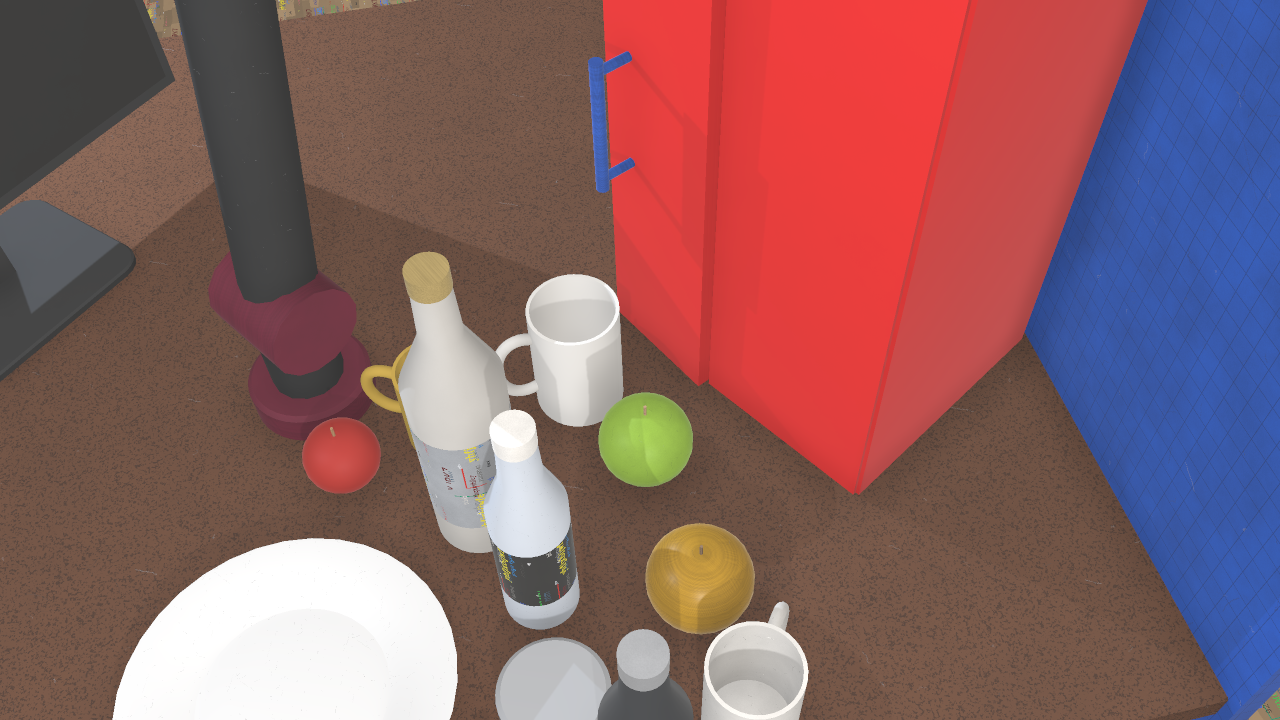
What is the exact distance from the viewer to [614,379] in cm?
102.1

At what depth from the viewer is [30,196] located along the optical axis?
124.0 centimetres

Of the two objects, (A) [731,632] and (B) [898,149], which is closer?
(B) [898,149]

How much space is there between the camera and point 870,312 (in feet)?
2.732

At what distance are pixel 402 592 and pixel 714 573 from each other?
0.250m

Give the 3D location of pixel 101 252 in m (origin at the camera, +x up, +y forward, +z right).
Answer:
(0.107, 1.174, -0.534)

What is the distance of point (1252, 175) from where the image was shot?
2.449 feet

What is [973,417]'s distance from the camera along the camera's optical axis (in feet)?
3.424

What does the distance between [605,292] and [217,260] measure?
1.418 ft

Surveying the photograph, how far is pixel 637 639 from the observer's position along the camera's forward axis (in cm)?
67.1

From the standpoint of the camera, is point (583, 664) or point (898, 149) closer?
point (898, 149)

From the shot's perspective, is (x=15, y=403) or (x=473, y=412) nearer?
(x=473, y=412)

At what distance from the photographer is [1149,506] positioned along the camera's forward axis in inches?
37.07

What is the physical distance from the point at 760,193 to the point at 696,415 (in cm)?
26.6

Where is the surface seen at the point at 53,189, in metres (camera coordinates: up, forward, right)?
(0.180, 1.246, -0.618)

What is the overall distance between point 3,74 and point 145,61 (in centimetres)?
15.3

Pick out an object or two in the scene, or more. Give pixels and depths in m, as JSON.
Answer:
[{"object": "bottle", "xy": [451, 403], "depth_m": 0.816}]

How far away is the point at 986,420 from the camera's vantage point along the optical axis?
3.417 feet
